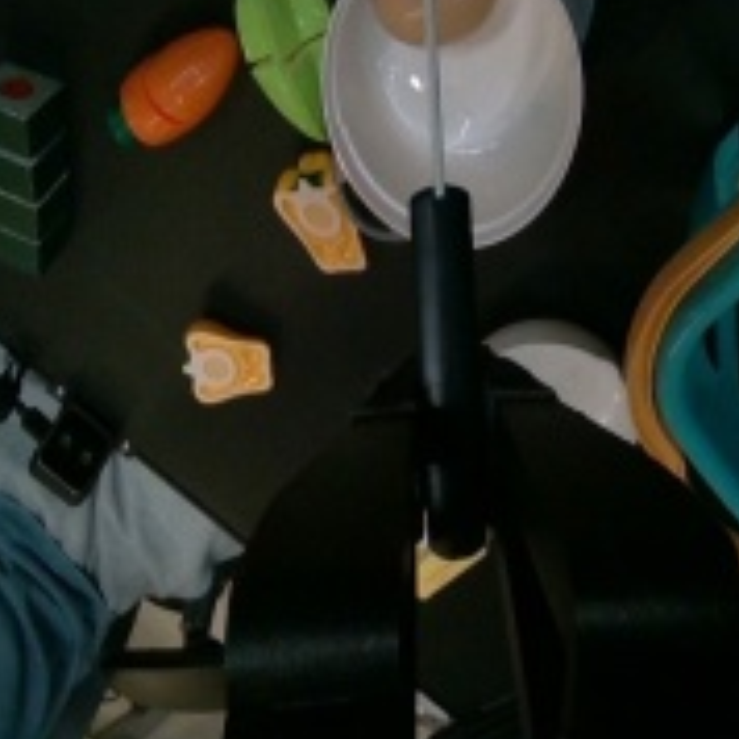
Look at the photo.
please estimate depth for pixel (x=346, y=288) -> 419 mm
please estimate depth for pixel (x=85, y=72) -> 384 mm
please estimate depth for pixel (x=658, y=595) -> 71 mm
